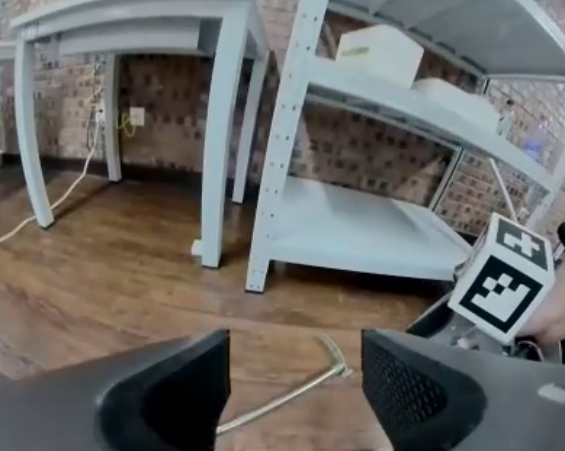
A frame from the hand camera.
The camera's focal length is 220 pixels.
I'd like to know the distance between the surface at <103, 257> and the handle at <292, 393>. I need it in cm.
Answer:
68.2 centimeters
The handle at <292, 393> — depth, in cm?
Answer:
38.5 centimeters
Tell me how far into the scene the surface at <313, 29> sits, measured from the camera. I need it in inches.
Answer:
12.4 inches
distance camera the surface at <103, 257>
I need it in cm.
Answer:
60.7 centimeters
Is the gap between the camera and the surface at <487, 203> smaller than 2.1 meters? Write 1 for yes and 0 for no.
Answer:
1
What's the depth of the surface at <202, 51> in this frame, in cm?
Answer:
46.2 centimeters
